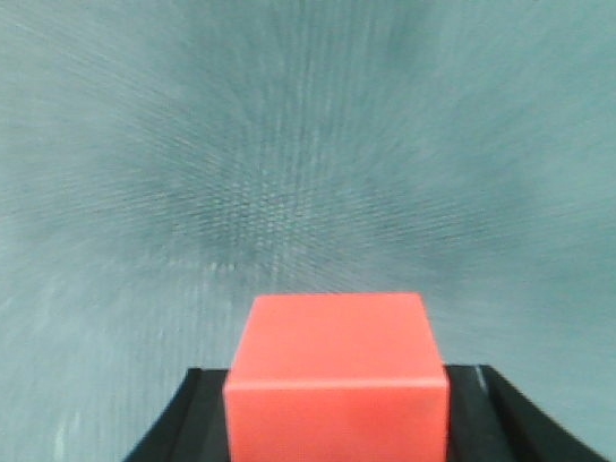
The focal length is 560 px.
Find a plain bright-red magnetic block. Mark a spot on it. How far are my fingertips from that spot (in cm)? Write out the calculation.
Where the fingertips would meet: at (333, 393), depth: about 12.0 cm
Plain bright-red magnetic block: at (336, 387), depth: about 8.4 cm
Forward = object depth - fingertip depth = 8.4 - 12.0 = -3.6 cm
Right of the fingertips: about 0.1 cm
Down from the fingertips: about -1.0 cm
Total distance = sqrt(forward^2 + right^2 + down^2) = sqrt((-3.6)^2 + 0.1^2 + (-1.0)^2) = 3.7 cm
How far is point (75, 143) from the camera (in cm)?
15.1
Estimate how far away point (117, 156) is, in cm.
15.2
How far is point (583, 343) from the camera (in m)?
0.16
